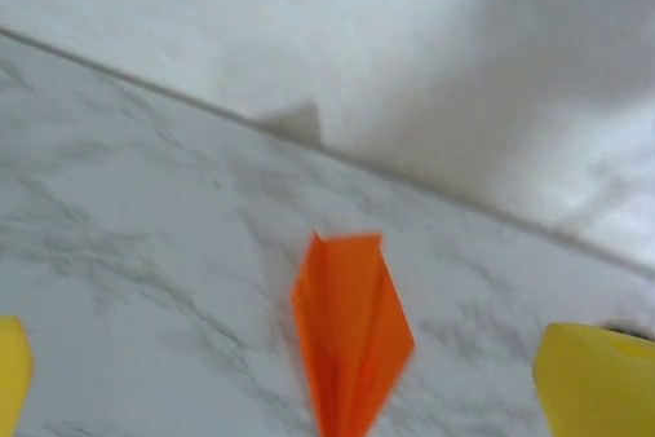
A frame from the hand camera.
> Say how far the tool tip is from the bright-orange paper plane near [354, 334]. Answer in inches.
13.1in
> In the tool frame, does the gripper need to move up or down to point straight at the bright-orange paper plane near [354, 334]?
down
